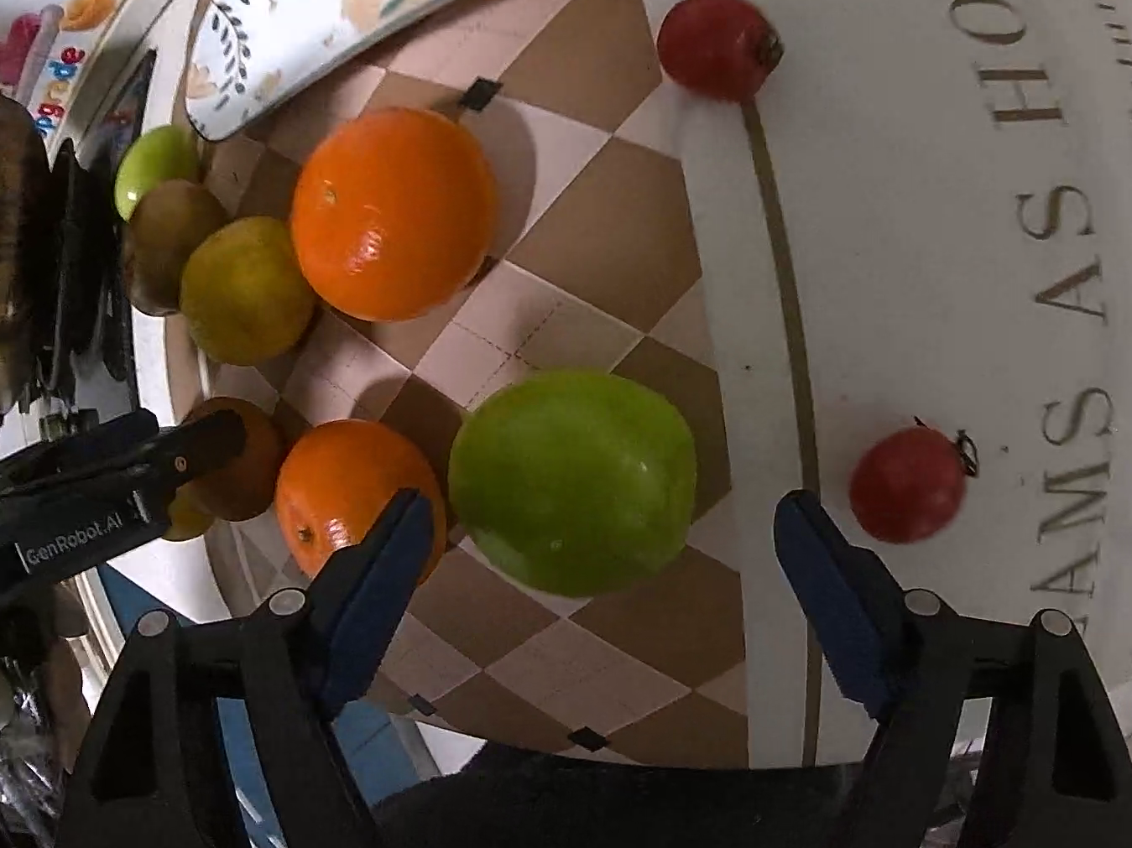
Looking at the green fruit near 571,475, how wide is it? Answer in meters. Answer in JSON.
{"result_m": 0.056}
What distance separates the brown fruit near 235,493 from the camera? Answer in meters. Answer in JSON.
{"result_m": 0.167}
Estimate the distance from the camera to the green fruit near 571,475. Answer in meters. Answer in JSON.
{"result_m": 0.102}
